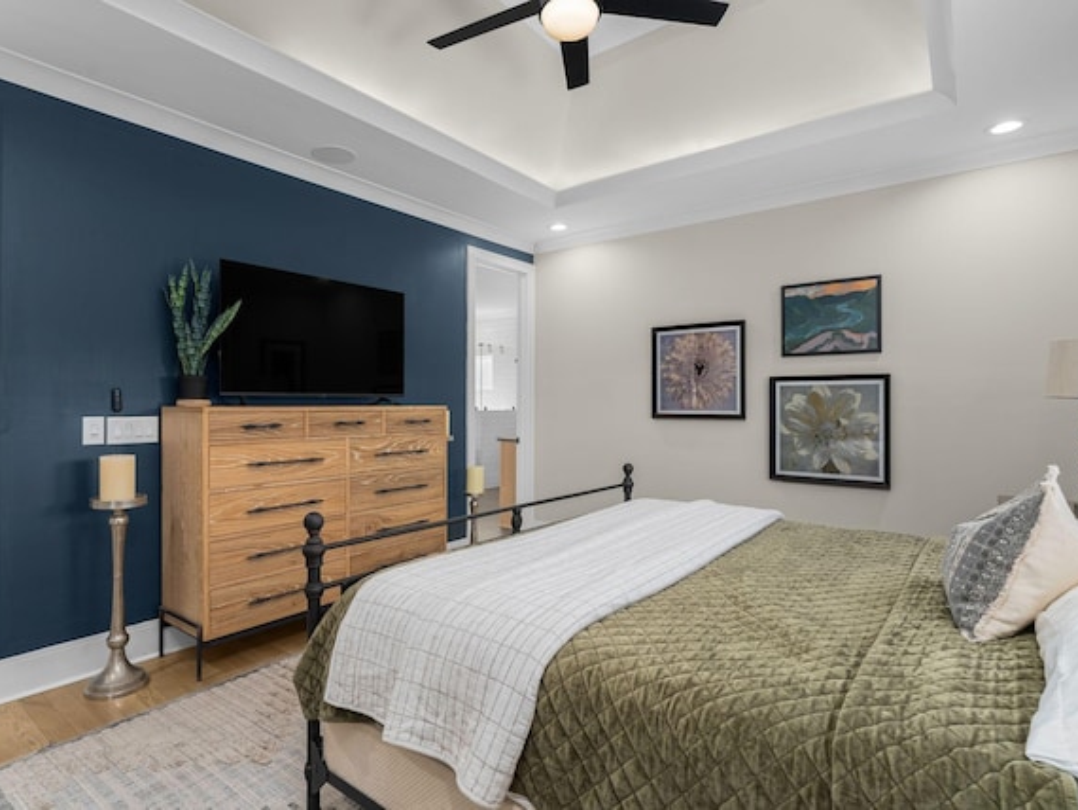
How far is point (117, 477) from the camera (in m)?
2.54
